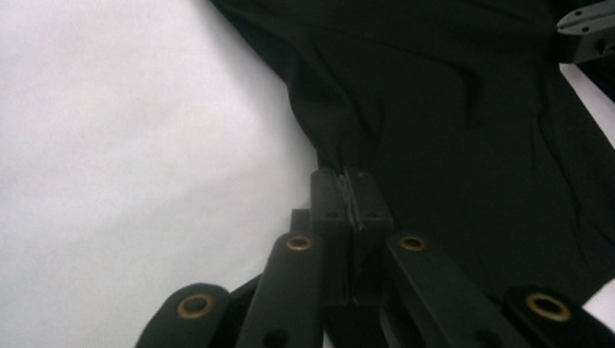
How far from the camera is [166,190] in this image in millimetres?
109

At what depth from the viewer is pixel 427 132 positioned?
145 mm

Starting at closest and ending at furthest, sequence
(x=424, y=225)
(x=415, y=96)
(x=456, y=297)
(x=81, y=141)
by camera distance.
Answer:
(x=456, y=297)
(x=81, y=141)
(x=424, y=225)
(x=415, y=96)

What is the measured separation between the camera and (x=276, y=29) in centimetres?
12.4

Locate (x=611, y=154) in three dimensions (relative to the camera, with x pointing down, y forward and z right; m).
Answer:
(-0.012, 0.183, 0.178)

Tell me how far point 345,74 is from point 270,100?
35 millimetres

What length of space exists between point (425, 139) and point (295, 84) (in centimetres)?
6.6

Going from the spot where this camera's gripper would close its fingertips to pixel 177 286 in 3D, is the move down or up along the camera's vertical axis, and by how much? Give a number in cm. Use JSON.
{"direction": "down", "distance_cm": 2.9}

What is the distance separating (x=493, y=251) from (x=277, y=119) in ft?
0.367

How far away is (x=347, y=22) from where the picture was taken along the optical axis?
148 mm

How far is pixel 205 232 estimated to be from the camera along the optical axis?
0.109 metres

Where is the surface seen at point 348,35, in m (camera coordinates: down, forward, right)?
(-0.064, 0.145, 0.019)

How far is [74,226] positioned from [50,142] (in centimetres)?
2.9

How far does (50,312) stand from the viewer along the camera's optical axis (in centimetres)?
9.1

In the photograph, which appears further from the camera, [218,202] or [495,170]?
[495,170]

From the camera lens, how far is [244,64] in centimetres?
13.2

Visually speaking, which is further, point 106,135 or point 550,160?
point 550,160

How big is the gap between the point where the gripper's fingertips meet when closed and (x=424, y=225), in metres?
0.043

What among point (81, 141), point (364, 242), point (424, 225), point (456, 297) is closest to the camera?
point (456, 297)

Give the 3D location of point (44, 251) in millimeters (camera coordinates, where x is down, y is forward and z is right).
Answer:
(23, 94, -80)

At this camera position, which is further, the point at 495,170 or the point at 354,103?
the point at 495,170

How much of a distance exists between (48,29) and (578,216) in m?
0.255

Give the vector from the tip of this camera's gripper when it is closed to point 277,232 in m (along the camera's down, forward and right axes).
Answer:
(0.014, 0.003, -0.021)

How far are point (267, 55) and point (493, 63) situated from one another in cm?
13.5

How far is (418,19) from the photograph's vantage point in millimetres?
169

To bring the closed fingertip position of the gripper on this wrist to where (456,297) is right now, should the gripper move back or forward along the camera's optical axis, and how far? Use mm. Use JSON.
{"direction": "back", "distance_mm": 60}

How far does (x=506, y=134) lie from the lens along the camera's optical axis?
6.63 inches
